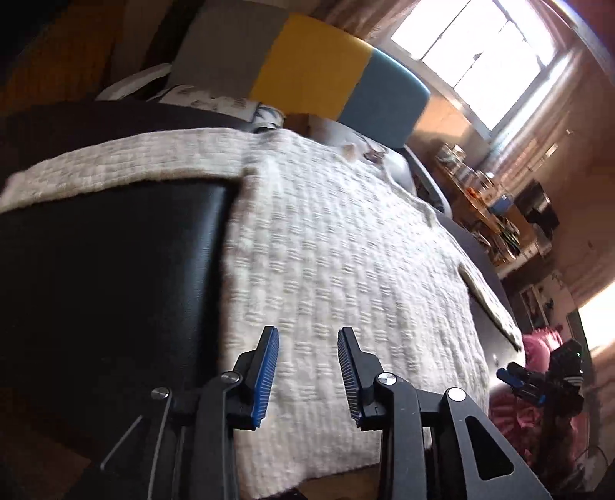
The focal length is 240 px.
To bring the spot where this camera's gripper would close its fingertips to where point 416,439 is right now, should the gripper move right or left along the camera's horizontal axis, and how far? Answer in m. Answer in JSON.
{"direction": "right", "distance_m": 0.031}

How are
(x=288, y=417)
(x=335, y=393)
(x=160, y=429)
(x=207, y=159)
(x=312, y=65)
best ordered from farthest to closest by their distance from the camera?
1. (x=312, y=65)
2. (x=207, y=159)
3. (x=335, y=393)
4. (x=288, y=417)
5. (x=160, y=429)

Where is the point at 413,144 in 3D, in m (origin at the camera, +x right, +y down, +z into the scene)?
(0.679, -0.797, 1.246)

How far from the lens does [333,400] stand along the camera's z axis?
0.17 meters

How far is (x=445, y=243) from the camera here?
481mm

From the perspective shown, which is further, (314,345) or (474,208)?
(474,208)

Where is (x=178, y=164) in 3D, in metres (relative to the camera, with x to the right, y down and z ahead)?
(-0.161, -0.131, 0.245)

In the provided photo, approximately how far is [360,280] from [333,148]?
1.033 feet

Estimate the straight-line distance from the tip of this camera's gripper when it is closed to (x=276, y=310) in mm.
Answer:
67

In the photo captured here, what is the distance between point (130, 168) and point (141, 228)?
103 mm

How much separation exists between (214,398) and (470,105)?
1.88 metres

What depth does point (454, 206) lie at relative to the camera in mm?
1135

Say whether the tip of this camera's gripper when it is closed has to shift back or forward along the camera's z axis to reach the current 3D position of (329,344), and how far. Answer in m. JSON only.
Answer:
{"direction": "forward", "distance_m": 0.066}

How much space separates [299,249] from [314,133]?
29.45 inches

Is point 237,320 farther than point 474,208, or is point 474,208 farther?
point 474,208

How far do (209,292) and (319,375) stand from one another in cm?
11.5

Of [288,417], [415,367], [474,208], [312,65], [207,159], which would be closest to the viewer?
[288,417]

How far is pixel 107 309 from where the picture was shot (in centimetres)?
13.6

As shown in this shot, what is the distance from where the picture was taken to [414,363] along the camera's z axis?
224mm

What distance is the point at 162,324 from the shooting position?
0.509 feet

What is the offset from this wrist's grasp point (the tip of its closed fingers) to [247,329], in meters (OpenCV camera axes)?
(-0.045, 0.010, 0.040)

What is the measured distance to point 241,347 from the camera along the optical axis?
6.29 inches

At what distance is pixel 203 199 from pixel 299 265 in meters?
0.13

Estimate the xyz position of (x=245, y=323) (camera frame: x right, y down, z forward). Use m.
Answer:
(-0.047, 0.041, 0.173)

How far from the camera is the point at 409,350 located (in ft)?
0.76

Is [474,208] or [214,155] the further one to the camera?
[474,208]

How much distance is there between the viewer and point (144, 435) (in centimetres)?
4.6
